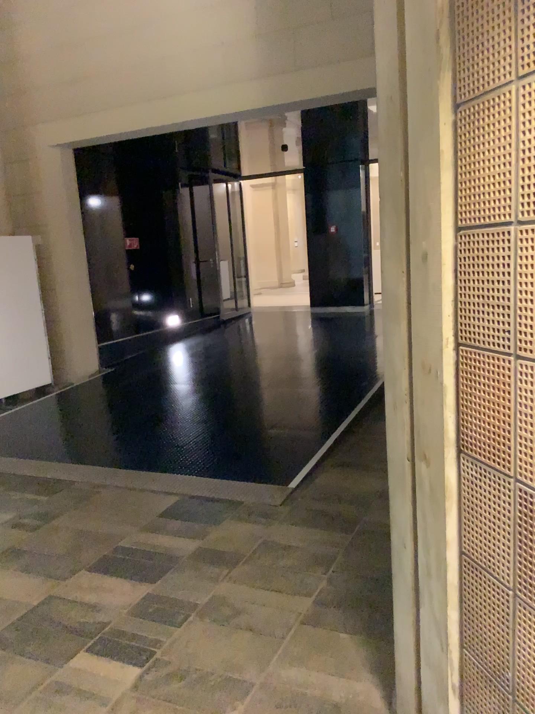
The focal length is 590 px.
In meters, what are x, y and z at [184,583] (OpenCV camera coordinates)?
(-0.41, 1.09, 2.86)

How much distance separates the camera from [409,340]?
60.2 inches

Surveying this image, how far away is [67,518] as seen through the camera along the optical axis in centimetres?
369

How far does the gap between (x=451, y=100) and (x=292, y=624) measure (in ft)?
6.85

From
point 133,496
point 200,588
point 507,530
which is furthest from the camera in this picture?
point 133,496

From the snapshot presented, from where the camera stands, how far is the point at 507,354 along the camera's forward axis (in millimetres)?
1174

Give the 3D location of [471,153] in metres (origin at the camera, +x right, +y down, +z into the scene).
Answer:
(0.41, -0.41, 1.21)

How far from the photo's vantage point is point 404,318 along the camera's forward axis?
1.54 m

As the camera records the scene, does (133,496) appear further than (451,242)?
Yes

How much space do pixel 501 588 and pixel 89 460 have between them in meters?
4.15

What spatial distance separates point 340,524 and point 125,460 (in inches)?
88.7

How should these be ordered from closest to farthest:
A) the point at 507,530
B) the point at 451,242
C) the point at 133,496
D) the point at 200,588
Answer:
the point at 507,530
the point at 451,242
the point at 200,588
the point at 133,496

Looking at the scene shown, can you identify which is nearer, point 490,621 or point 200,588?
point 490,621

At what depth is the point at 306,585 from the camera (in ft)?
9.10

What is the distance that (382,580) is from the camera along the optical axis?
2773mm

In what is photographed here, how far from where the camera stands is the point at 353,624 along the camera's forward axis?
2.46m

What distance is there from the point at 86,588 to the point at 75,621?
0.90 ft

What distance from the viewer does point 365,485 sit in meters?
3.93

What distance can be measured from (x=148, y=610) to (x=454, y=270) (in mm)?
2108

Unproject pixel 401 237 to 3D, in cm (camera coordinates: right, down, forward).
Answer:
(34, -30, 151)

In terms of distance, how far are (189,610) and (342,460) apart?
6.62 ft

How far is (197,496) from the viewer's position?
3896 mm
